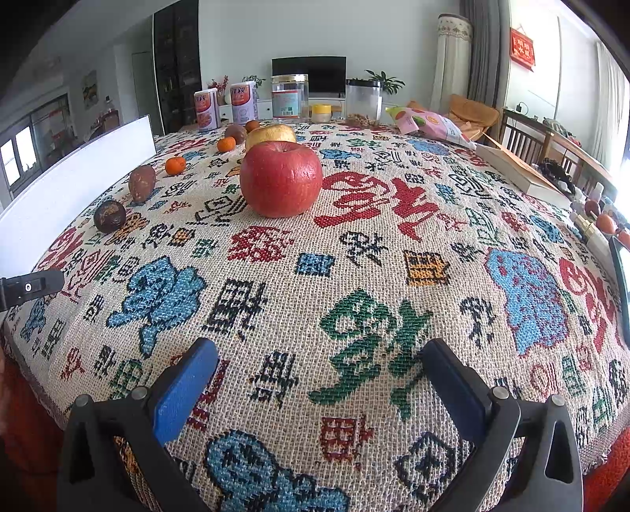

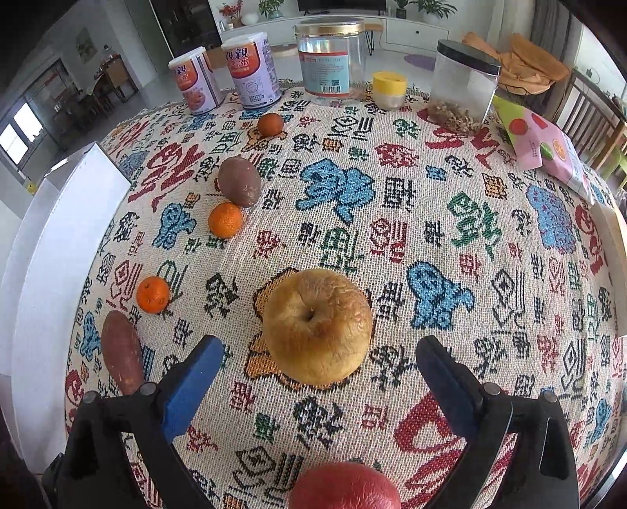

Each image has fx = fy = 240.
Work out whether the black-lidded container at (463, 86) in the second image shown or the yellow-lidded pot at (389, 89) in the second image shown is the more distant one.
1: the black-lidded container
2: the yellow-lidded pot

2

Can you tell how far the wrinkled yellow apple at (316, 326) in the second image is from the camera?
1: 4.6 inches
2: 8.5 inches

1

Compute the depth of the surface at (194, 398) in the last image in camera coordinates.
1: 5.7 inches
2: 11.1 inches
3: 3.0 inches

3

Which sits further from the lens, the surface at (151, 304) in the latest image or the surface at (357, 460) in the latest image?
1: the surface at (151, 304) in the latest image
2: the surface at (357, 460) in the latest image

1

